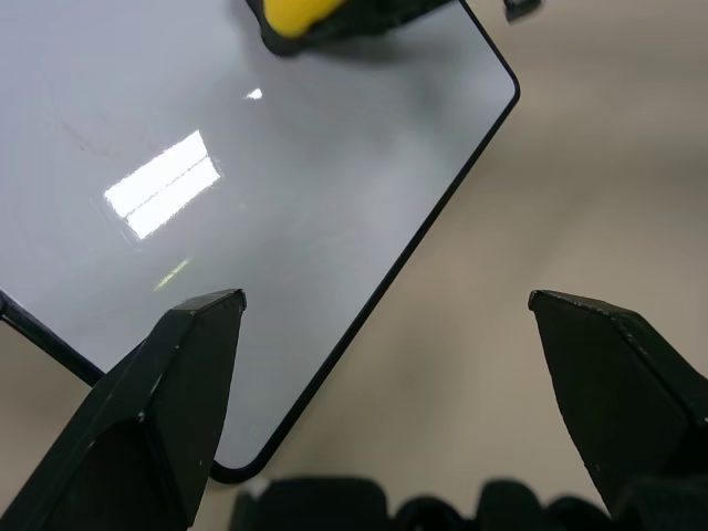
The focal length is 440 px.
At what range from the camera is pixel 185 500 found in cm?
6.7

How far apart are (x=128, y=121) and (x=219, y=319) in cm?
9.2

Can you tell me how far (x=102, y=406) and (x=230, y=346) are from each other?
0.113 ft

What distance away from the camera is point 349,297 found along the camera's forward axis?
168 millimetres

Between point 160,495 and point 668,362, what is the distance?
0.263ft

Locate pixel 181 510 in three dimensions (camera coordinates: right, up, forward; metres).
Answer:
(-0.026, -0.037, 0.066)

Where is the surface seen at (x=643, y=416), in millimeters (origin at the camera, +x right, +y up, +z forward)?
(45, -23, 66)

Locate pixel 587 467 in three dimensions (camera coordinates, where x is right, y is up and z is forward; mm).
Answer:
(44, -38, 81)

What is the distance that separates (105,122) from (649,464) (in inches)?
6.31

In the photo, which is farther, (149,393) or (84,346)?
(84,346)

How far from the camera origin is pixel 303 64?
180mm

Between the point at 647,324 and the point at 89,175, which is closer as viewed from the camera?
the point at 647,324

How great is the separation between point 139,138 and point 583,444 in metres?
0.148

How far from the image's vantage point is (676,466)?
0.061m

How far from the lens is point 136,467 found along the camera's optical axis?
0.200ft

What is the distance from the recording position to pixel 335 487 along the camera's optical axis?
56 millimetres

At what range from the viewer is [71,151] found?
0.129 metres

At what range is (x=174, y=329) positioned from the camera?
2.83 inches

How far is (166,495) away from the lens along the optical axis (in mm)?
65
